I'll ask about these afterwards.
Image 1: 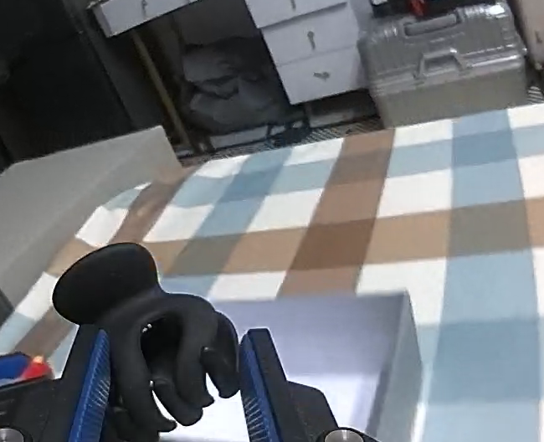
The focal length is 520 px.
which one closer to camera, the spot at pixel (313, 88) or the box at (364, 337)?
box at (364, 337)
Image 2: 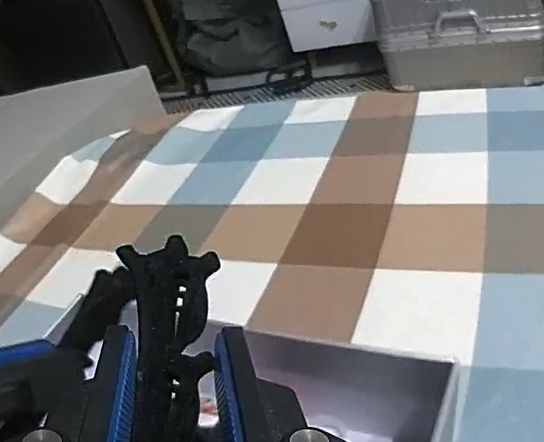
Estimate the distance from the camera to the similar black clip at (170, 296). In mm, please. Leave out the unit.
134
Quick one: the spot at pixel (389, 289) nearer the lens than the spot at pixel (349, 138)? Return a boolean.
True
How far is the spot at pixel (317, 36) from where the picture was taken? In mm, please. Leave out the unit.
1636
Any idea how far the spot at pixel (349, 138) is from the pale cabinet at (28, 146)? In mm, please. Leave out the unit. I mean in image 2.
341
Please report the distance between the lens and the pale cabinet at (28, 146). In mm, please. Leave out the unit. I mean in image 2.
514
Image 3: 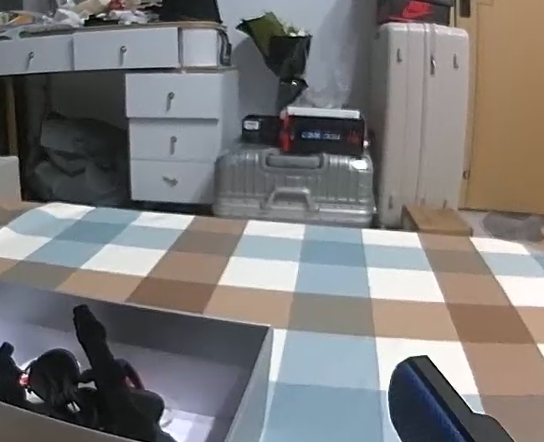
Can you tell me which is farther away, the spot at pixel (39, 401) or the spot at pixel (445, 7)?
spot at pixel (445, 7)
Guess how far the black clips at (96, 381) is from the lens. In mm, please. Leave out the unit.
209
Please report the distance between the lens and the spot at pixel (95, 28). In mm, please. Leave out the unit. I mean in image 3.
1616
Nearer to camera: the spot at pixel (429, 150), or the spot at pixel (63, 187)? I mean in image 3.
spot at pixel (429, 150)
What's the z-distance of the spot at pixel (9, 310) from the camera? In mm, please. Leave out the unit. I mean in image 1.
510
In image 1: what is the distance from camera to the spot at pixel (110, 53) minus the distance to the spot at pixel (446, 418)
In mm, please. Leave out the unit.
1722
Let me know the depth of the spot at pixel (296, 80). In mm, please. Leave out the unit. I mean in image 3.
1900
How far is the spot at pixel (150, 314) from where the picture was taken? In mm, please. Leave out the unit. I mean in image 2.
130
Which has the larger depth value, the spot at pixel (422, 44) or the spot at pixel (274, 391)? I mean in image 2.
spot at pixel (422, 44)
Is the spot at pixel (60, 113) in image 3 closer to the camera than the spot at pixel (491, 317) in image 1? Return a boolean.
False
